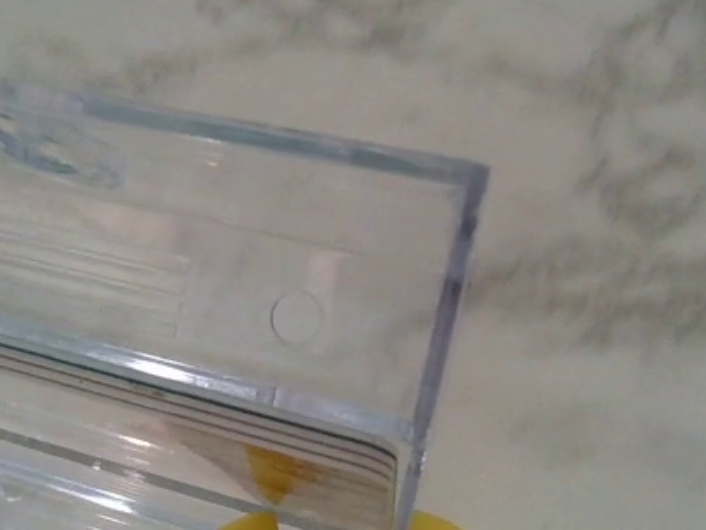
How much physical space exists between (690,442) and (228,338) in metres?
0.10

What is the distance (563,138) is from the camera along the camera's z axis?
0.492ft

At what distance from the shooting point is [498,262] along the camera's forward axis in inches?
5.91

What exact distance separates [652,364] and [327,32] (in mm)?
101

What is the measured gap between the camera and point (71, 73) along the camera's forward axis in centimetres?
16.9

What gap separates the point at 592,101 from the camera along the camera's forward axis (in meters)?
0.15

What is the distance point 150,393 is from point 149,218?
1.64 inches

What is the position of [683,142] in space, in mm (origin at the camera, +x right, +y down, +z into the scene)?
(68, -25, 146)

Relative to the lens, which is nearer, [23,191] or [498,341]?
[498,341]

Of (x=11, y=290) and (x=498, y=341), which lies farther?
(x=11, y=290)

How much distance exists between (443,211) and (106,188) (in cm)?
8.1

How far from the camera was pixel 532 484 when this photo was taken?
0.15 m

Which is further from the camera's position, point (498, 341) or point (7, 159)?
point (7, 159)

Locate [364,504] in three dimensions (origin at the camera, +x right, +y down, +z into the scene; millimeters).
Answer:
(3, 54, 155)

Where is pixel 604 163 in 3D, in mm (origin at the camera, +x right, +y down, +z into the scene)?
(53, -21, 148)

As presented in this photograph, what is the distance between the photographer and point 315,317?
158 millimetres

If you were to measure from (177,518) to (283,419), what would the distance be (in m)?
0.04

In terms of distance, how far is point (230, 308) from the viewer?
0.16m

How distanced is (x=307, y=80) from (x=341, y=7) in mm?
18

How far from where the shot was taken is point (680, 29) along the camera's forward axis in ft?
0.48

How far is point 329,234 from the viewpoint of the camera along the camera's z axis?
159mm
